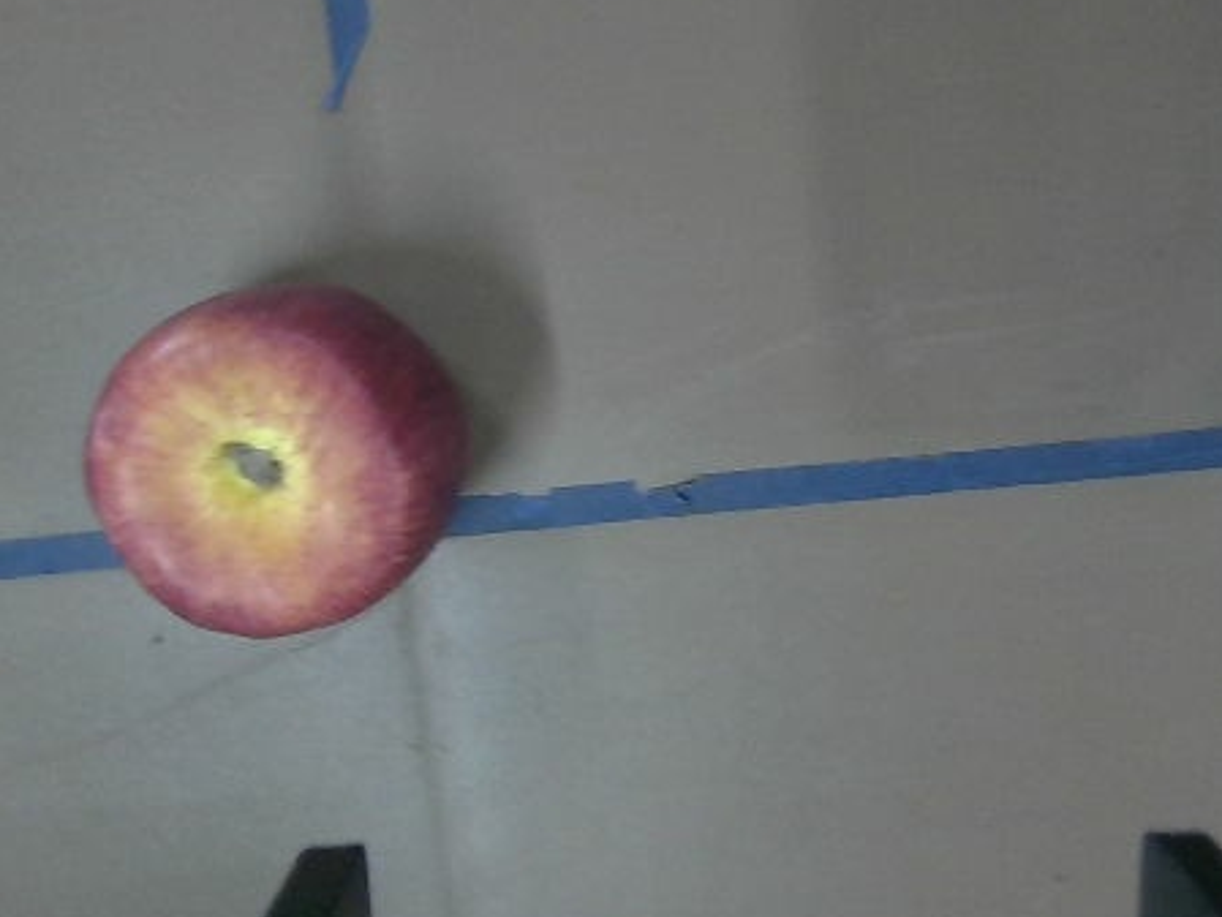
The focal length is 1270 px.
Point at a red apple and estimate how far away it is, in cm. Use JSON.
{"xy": [276, 447], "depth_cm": 24.9}
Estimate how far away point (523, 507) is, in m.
0.310
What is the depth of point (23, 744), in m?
0.325
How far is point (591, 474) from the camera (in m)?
0.308
